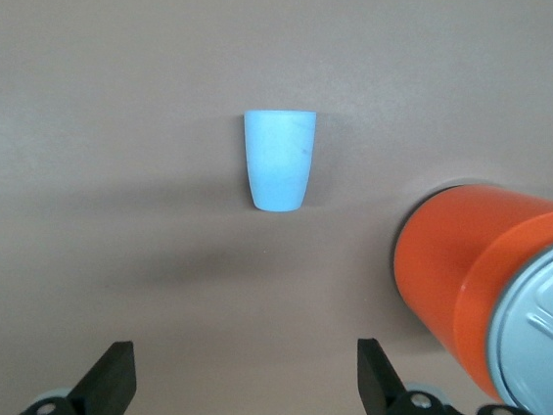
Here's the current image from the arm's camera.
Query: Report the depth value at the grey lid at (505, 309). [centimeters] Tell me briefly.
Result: Estimated at 26.7 cm.
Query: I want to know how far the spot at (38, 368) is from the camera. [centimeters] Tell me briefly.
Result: Depth: 49.4 cm.
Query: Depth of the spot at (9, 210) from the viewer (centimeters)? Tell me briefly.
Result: 45.7 cm or so.
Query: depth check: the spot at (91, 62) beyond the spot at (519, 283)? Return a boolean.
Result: true
